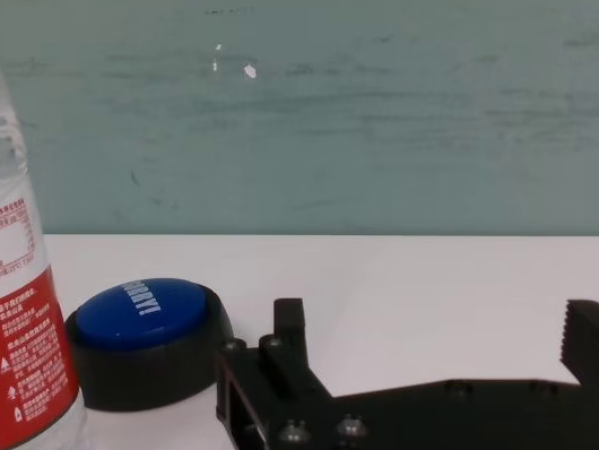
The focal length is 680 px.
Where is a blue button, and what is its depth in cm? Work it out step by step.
Position in the image: (142, 313)
Edge pixels: (77, 325), (205, 303)
Span in pixels = √((205 - 77)² + (325 - 303)²) = 130 px
True span ≈ 6.2 cm
Depth = focal length · true span / span in pixels = 680 · 6.2 / 130 = 32.4 cm
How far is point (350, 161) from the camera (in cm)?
48.7
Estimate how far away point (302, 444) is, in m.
0.105
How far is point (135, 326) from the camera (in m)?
0.318
